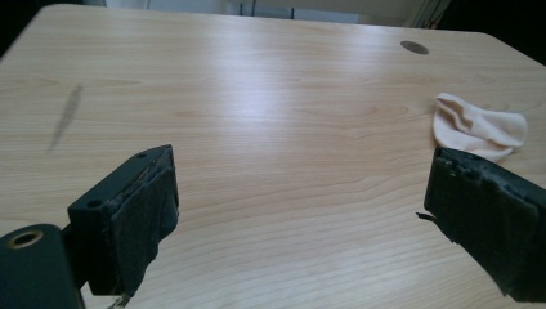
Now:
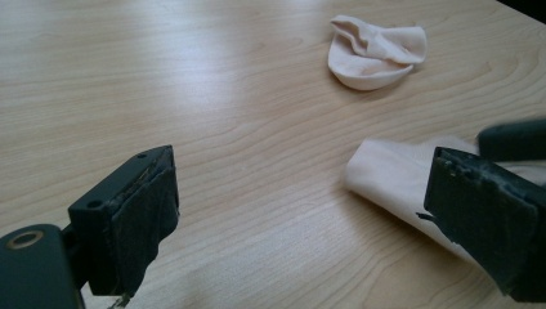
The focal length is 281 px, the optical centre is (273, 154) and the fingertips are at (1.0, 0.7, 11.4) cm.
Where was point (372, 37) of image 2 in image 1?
[474, 118]
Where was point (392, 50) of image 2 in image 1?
[493, 132]
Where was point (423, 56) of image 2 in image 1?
[521, 140]
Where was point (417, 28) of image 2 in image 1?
[517, 115]
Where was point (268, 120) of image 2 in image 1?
[388, 176]
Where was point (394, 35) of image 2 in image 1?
[495, 118]
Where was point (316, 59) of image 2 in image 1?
[421, 129]
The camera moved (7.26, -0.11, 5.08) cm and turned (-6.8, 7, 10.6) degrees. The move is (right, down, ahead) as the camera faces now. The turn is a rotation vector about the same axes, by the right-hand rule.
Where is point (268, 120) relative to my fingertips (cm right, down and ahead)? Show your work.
Same point in image 1: (388, 176)
Lens distortion: small
Without the rotation = (388, 176) rotated by (6.8, -7, -10.6) degrees = (349, 125)
Parallax in x = 349 - 268 = 81 px
Pixels from centre = 349 - 273 = 76 px
Depth = (focal length * move right - pixels from centre * move ahead) / parallax = (281 * 7.26 - 76 * 5.08) / 81 = (2040.06 - 386.08) / 81 = 1653.98 / 81 = 20.4 cm
Right of the camera = (x - centre x) * depth / focal length = (268 - 273) * 20.4 / 281 = -0.4 cm
Down from the camera = (y - centre y) * depth / focal length = (120 - 154) * 20.4 / 281 = -2.5 cm
From the fingertips = (right, down, depth) - fingertips = (-0.4, -2.5, 20.4) - (1.0, 0.7, 11.4) = (-1.4, -3.2, 9.0) cm
If I closed now, would that point be between the fingertips? no
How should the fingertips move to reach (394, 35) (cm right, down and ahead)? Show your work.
Same point in image 1: (495, 118)
Lens distortion: small
Without the rotation = (495, 118) rotated by (6.8, -7, -10.6) degrees = (437, 52)
Parallax in x = 437 - 394 = 43 px
Pixels from centre = 437 - 273 = 164 px
Depth = (focal length * move right - pixels from centre * move ahead) / parallax = (281 * 7.26 - 164 * 5.08) / 43 = (2040.06 - 833.12) / 43 = 1206.94 / 43 = 28.1 cm
Right of the camera: about 12.3 cm
Down from the camera: about -12.1 cm
From the fingertips = (right, down, depth) - fingertips = (12.3, -12.1, 28.1) - (1.0, 0.7, 11.4) = (11.3, -12.8, 16.7) cm
If I closed now, would that point be between the fingertips? no
